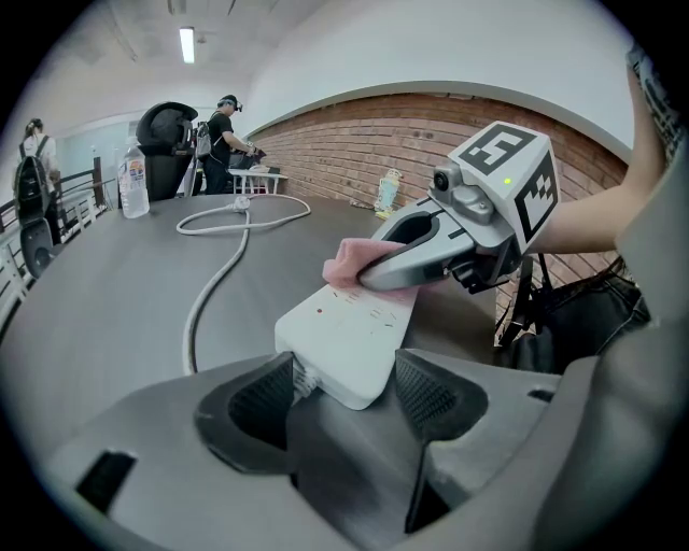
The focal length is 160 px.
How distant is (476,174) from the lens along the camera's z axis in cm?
9.1

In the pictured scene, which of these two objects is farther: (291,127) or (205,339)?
(291,127)

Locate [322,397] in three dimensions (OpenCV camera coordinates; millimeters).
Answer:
(-17, 88, 98)

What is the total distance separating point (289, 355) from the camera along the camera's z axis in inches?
3.46

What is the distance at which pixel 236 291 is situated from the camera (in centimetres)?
15.8

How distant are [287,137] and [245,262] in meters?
2.180

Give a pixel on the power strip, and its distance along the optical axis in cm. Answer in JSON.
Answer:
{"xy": [350, 334], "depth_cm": 11.5}

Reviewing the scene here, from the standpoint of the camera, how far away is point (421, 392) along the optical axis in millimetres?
60

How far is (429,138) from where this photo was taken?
610 mm

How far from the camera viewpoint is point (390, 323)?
0.134 meters

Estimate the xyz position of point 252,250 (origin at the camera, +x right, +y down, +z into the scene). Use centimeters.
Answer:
(-14.5, -3.6, 23.1)

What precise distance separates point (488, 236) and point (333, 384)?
0.148 metres

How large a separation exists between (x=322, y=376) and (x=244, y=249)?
0.223 meters

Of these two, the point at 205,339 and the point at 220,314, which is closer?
the point at 205,339

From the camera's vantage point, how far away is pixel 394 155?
76.8cm

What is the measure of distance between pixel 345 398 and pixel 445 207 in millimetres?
176

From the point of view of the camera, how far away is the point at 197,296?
13.3cm

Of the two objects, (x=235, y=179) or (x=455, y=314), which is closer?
(x=455, y=314)
